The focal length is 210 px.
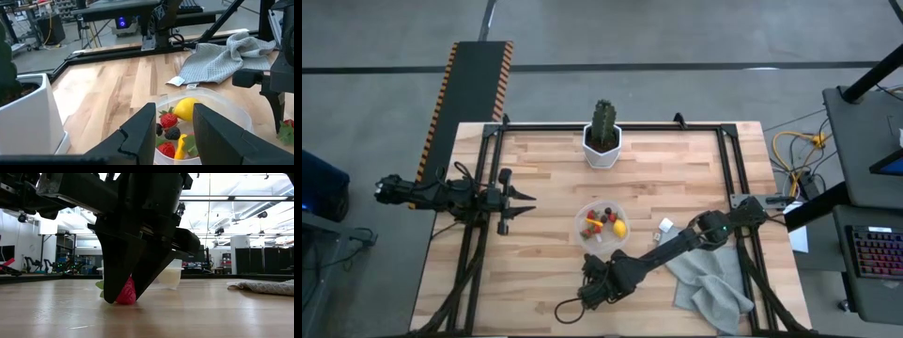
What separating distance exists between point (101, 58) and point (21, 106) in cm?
51.8

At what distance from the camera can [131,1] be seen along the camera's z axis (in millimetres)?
1142

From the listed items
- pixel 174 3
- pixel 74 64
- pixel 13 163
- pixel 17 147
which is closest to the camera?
pixel 13 163

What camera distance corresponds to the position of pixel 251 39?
628 millimetres

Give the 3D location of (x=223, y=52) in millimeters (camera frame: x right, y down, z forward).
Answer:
(235, -92, 634)

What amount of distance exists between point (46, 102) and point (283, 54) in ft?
1.22

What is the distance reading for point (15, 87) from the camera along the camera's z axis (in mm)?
332

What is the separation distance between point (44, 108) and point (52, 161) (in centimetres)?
34.0

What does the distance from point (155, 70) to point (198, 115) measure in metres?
0.57

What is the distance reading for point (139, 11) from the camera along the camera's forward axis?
108.8cm

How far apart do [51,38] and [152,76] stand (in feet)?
14.21

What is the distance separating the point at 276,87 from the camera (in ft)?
0.93

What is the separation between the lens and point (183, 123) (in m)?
0.41

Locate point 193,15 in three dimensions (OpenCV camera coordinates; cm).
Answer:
(23.0, -33.0, 101.7)

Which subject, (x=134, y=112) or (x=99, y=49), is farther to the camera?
(x=99, y=49)

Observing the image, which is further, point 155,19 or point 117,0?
point 117,0

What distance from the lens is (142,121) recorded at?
0.08m

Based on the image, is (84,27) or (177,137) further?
(84,27)

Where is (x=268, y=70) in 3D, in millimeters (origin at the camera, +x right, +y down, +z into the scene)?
(322, -31, 543)

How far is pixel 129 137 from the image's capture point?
69 mm

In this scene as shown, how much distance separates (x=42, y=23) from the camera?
425.9 cm

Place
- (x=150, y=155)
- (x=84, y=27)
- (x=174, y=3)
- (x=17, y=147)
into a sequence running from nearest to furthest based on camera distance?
(x=150, y=155)
(x=17, y=147)
(x=174, y=3)
(x=84, y=27)

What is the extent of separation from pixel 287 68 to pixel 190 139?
0.18 metres
